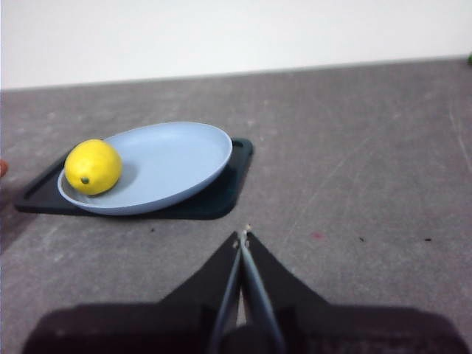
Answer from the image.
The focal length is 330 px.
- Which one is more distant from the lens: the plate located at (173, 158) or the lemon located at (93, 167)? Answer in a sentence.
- That would be the plate.
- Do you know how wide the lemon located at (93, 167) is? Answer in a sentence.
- I'd say 61 mm.
